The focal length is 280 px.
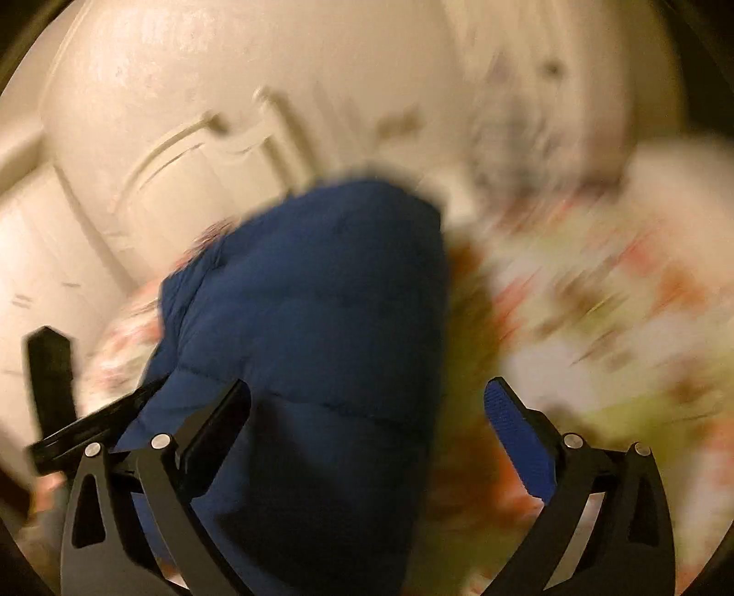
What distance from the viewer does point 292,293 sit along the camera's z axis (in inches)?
5.88

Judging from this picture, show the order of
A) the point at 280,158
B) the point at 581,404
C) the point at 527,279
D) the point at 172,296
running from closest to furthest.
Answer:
the point at 581,404
the point at 172,296
the point at 527,279
the point at 280,158

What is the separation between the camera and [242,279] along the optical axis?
0.167m

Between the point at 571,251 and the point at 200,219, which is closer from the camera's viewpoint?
the point at 571,251

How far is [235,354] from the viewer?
0.431 ft

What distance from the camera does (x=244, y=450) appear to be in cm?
9.8

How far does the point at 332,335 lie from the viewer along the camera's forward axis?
129mm

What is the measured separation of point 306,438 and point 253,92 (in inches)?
45.95

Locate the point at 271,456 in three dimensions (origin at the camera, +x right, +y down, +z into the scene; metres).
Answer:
(-0.037, 0.060, 0.095)

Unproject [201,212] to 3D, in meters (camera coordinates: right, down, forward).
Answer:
(-0.794, -0.440, 1.138)

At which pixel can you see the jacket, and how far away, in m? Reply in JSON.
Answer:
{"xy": [312, 298], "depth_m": 0.145}

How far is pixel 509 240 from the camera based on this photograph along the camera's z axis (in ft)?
0.943

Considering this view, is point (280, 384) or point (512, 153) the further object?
point (512, 153)

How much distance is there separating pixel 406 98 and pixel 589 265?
87.0 centimetres

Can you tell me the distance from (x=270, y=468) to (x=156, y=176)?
5.017 ft

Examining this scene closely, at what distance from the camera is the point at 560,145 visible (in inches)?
14.64

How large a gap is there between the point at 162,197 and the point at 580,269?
1.609 metres

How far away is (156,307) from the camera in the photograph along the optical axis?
494mm
